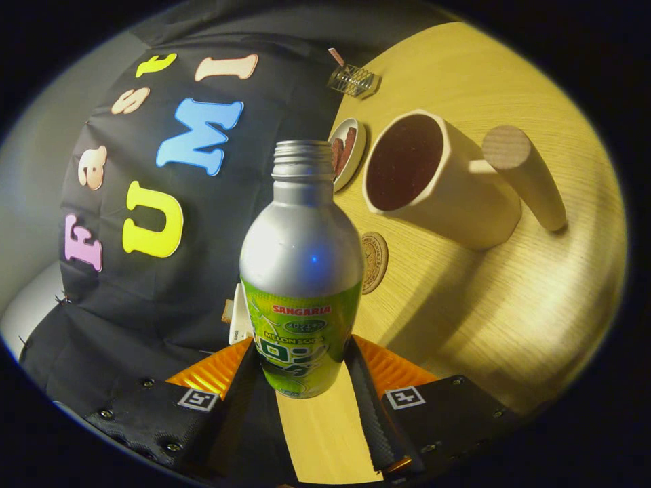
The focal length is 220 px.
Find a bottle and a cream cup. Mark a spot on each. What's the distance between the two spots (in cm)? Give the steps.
Bottle: at (302, 271), depth ≈ 8.4 cm
Cream cup: at (439, 179), depth ≈ 8.4 cm
Gap in the image plane ≈ 7.9 cm
Depth gap = 8.4 − 8.4 = 0.0 cm
Total distance = √(gap in the image plane² + depth gap²) = √(7.9² + 0.0²) = 7.9 cm
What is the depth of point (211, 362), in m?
0.102
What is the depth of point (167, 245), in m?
0.756
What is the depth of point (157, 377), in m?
0.631
